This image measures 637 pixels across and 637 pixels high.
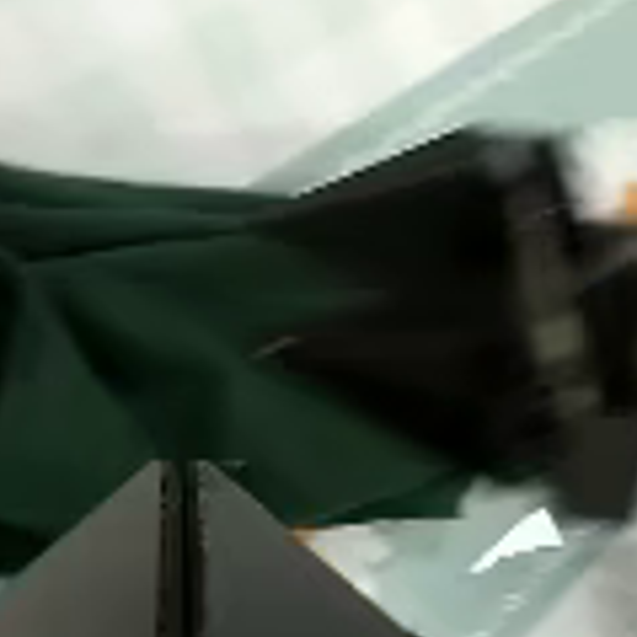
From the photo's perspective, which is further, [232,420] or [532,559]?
[532,559]

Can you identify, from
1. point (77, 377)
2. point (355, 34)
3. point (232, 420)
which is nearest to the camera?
point (77, 377)

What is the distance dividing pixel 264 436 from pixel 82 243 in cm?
10.6

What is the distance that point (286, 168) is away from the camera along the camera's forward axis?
0.604m

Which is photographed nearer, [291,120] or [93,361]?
[93,361]

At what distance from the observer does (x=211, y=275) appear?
528 millimetres

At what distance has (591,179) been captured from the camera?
736mm

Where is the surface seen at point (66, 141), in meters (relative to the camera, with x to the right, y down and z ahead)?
(-0.105, -0.074, 0.534)

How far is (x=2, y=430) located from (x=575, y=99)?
467 mm

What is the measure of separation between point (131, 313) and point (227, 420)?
0.187 ft

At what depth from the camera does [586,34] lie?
29.60 inches

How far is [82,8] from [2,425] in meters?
0.247

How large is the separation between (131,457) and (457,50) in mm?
343

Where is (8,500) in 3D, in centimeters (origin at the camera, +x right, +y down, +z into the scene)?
(-9.7, 5.7, 39.7)

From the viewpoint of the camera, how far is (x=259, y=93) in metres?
0.601

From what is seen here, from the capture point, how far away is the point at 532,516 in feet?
2.199

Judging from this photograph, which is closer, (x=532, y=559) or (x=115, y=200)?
(x=115, y=200)

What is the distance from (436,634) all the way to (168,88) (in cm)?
28.5

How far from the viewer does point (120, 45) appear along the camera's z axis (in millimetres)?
557

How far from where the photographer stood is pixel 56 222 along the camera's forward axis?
48.7 centimetres

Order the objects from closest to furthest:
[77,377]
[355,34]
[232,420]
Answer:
[77,377] < [232,420] < [355,34]

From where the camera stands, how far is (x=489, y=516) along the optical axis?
652mm

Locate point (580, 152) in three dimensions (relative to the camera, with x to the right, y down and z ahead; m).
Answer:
(0.146, -0.093, 0.734)
